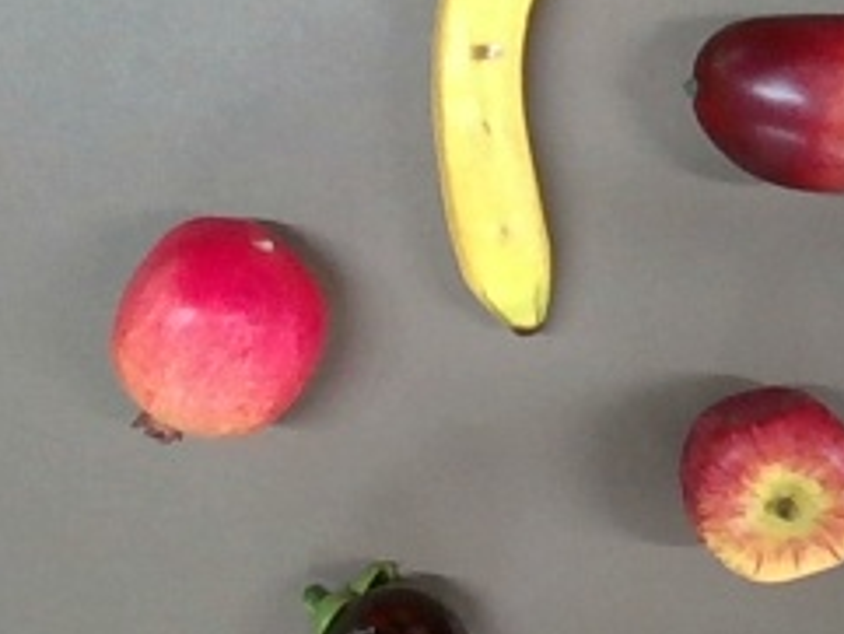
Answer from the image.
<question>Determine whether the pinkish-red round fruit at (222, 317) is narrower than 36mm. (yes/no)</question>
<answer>no</answer>
